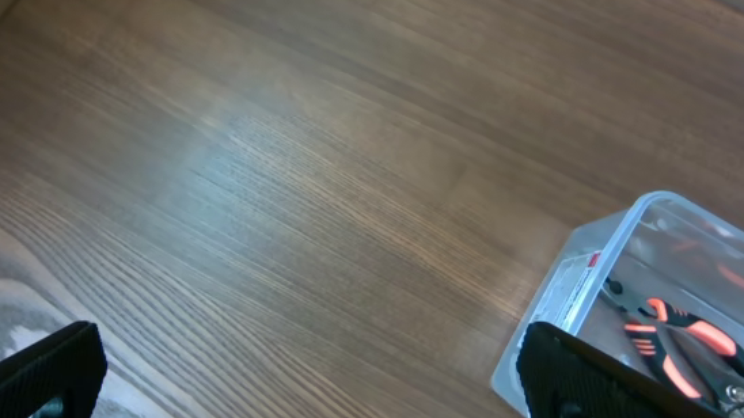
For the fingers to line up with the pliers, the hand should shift 28 cm right.
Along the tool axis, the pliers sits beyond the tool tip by 21 cm.
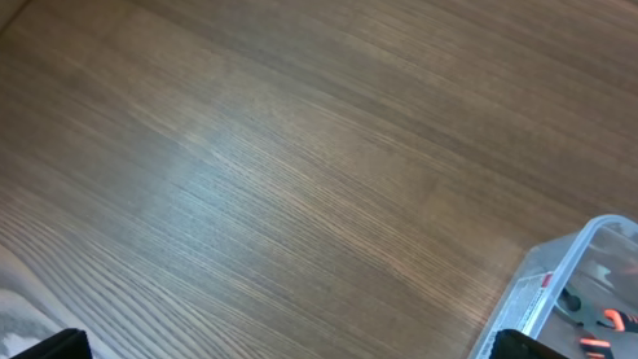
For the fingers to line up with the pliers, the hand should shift 26 cm right.
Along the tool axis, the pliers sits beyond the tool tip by 21 cm.
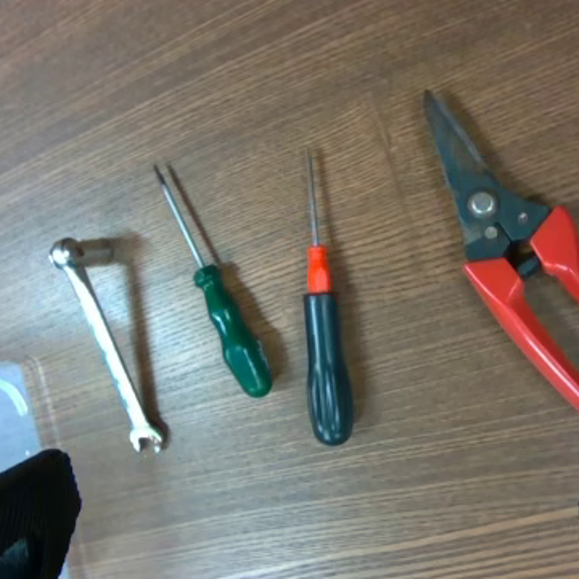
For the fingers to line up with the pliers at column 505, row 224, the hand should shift 8 cm right.
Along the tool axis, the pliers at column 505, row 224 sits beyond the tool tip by 15 cm.
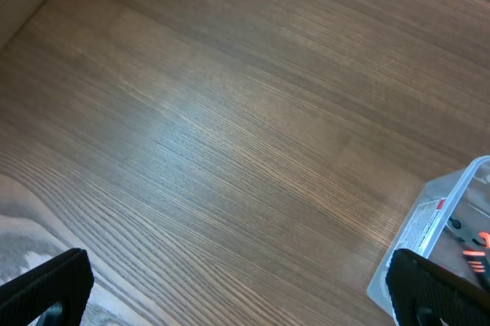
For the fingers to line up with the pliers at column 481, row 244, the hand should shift 28 cm right.
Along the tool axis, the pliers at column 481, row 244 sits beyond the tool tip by 21 cm.
